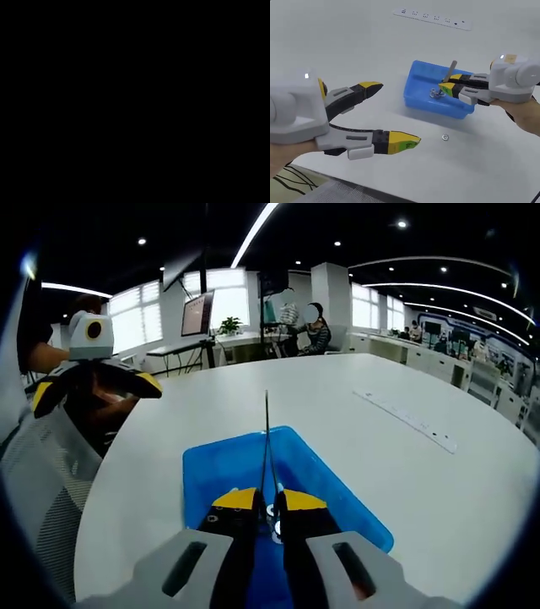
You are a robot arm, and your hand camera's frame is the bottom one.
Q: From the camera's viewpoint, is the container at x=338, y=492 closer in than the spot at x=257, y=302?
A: yep
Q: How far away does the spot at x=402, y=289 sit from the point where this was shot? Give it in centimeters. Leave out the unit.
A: 359
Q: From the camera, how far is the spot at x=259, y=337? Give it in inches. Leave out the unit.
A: 83
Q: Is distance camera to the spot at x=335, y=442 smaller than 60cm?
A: yep
